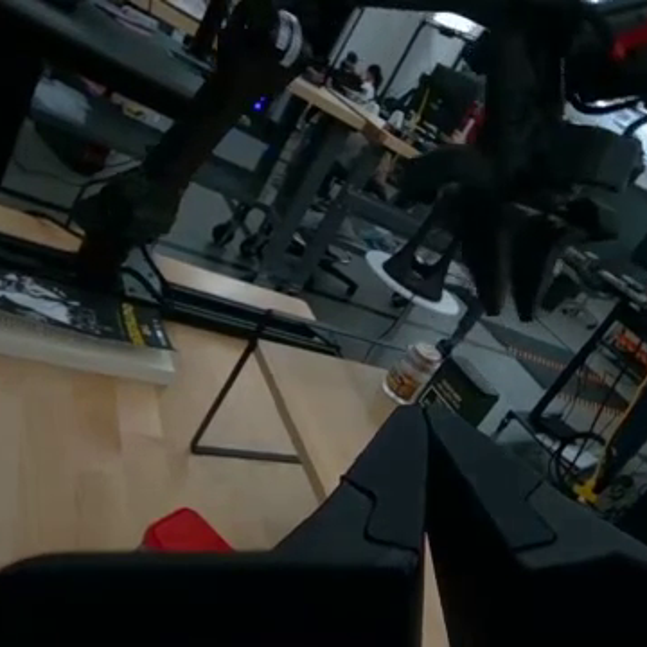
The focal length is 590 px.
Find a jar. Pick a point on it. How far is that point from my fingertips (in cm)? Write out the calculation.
Where the fingertips would meet: pixel (423, 424), depth: about 10.9 cm
Jar: pixel (407, 378), depth: about 59.8 cm
Ahead = object depth - fingertip depth = 59.8 - 10.9 = 48.9 cm
Right of the fingertips: about 3.0 cm
Down from the fingertips: about 3.6 cm
Straight-line distance = sqrt(ahead^2 + right^2 + down^2) = sqrt(48.9^2 + 3.0^2 + 3.6^2) = 49.1 cm
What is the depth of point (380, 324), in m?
3.398
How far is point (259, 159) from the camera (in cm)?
314.7
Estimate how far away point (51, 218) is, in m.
0.840
